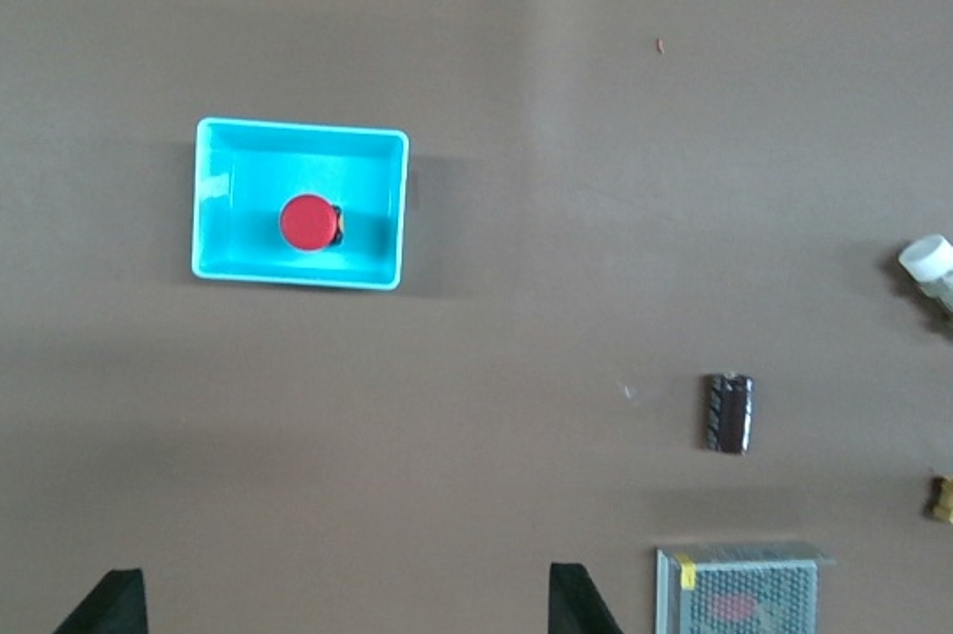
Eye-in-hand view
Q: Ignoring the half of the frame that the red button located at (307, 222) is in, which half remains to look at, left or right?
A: right
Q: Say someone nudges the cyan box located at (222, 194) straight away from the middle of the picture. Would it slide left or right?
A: left
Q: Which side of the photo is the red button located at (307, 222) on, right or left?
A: left
